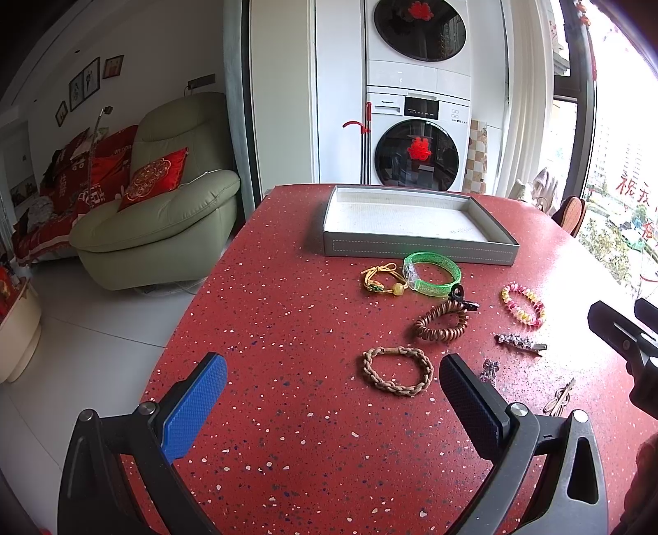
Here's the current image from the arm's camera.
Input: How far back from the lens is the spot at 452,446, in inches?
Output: Approximately 5.6 inches.
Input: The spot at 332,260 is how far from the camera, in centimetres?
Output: It's 33.5 centimetres away.
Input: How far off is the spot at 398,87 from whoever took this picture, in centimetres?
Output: About 100.4 centimetres from the camera.
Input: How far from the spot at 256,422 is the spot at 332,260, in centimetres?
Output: Roughly 22.3 centimetres.
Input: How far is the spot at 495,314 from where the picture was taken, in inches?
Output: Looks like 9.7 inches.
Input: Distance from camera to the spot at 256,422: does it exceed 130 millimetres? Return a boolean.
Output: True
